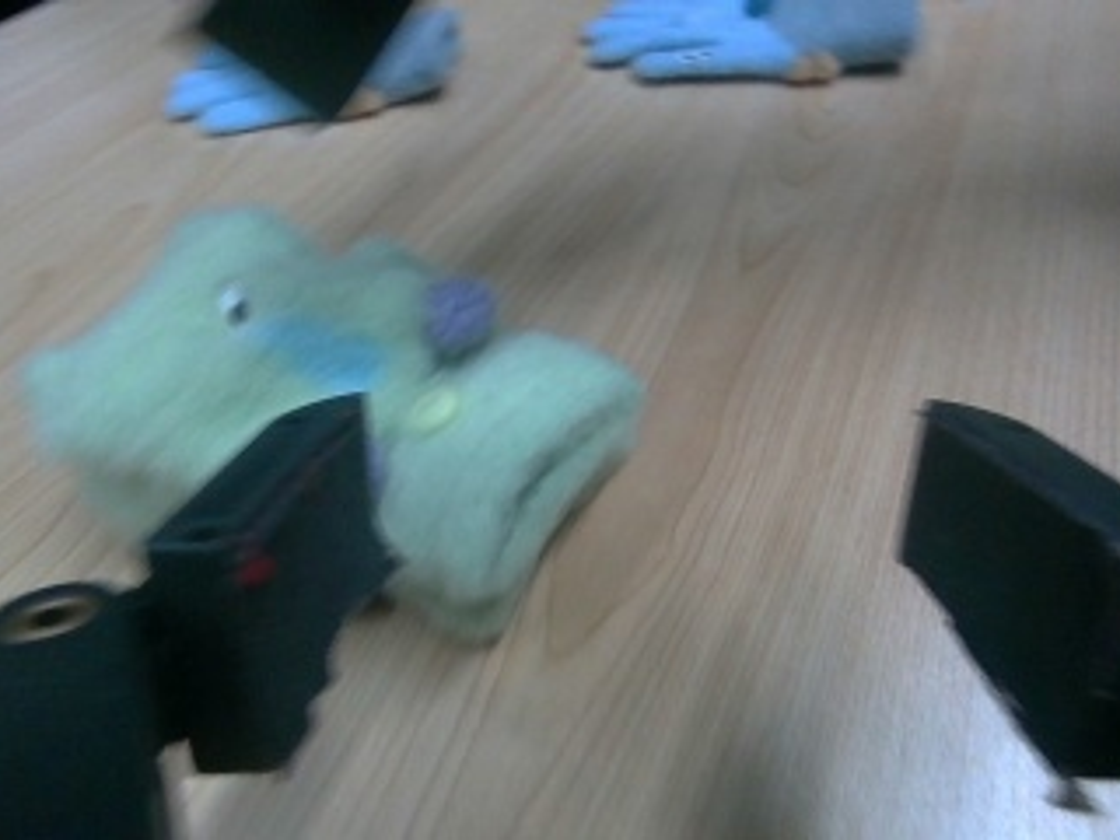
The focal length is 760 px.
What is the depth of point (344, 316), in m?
0.153
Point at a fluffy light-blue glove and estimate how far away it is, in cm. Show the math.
Location: (796, 43)
Endpoints: (589, 42), (911, 42)
Size in the image = 911 - 589 = 322 px
Actual size ≈ 12.8 cm
Depth = focal length * actual size / size in the image = 760 * 12.8 / 322 = 30.2 cm
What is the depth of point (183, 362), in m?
0.145
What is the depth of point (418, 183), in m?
0.273
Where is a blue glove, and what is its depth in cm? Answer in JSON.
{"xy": [229, 113], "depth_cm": 31.7}
